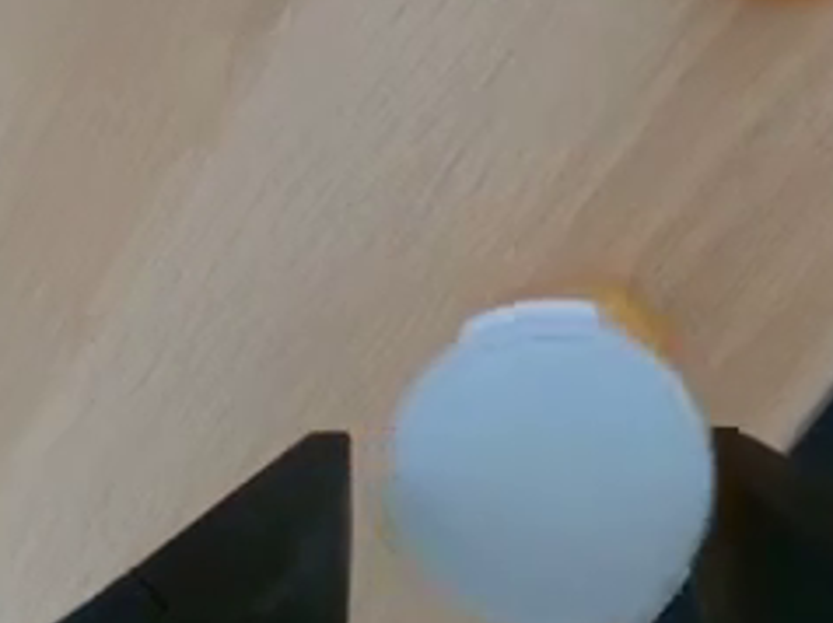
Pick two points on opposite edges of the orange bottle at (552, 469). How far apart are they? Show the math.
Physical size: about 2.5 cm
Opposite edges: (390, 486), (711, 454)
Size in pixels = sqrt((711 - 390)^2 + (486 - 454)^2) = 323 px
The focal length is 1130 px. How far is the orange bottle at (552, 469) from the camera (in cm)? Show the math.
Depth = focal length * physical size / size in pixels = 1130 * 2.5 / 323 = 8.7 cm
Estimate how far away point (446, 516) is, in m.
0.090
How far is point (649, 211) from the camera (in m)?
0.147
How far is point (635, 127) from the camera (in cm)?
14.7
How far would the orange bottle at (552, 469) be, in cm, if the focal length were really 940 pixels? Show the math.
Depth = focal length * physical size / size in pixels = 940 * 2.5 / 323 = 7.3 cm
